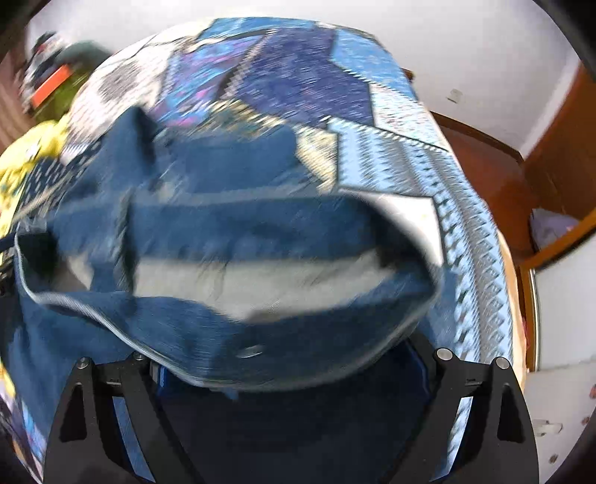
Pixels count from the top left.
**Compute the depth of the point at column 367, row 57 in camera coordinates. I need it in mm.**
Estimated at 343 mm.

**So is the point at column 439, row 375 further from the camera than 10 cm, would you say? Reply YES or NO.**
NO

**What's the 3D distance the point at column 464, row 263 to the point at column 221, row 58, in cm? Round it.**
Approximately 44 cm.

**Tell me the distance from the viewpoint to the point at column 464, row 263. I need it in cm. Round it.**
Close to 15 cm.

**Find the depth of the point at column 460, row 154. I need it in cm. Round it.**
Depth: 102 cm.

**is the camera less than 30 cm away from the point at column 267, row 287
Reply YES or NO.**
YES

